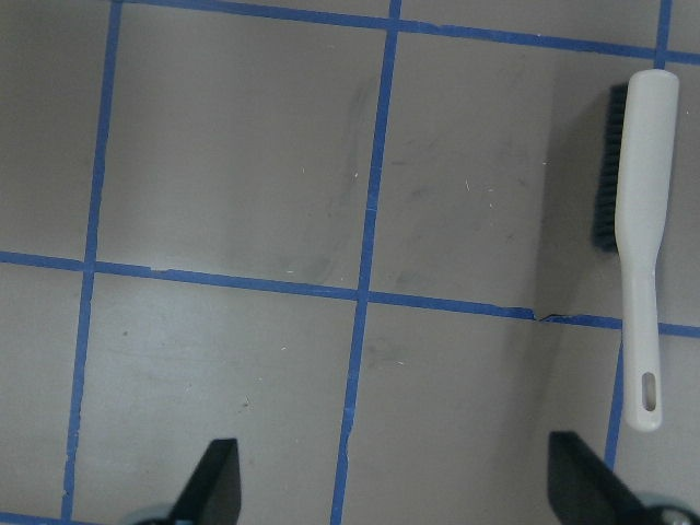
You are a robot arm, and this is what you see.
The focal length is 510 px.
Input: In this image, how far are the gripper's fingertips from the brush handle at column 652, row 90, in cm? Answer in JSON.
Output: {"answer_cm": 37.4}
